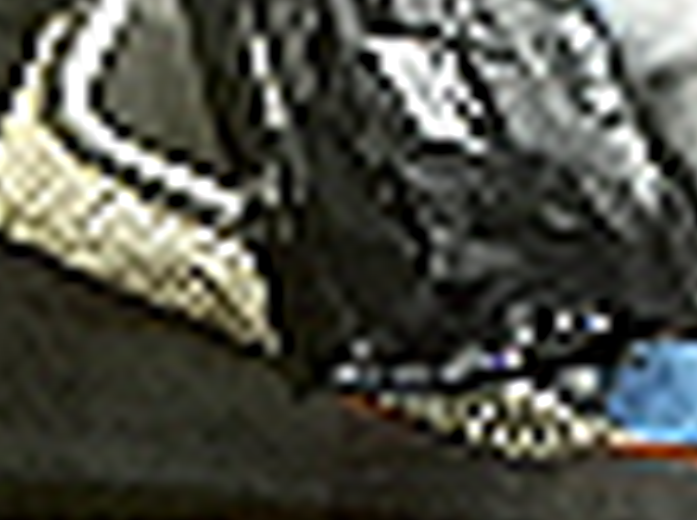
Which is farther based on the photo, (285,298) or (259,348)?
(259,348)

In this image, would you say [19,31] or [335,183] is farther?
[19,31]

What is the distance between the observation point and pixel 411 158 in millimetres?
453

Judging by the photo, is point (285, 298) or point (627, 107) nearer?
point (285, 298)

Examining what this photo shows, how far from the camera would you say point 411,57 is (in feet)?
1.646

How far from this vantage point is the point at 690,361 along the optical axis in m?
0.543

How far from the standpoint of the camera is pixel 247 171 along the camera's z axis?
53.0cm

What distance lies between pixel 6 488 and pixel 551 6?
1.331ft

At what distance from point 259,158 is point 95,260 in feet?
0.572

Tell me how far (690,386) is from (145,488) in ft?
1.052

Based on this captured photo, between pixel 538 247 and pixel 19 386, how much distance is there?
0.330 m

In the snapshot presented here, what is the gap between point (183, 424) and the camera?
68.4 centimetres

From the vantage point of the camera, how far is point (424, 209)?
436mm

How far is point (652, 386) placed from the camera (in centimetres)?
52.4

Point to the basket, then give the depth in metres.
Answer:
(411, 158), 0.453 metres

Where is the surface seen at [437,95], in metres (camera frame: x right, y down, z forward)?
(0.039, -0.070, 0.495)

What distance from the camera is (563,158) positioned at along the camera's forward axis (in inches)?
20.96

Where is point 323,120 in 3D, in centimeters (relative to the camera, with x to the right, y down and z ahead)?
(-0.9, -5.5, 47.0)
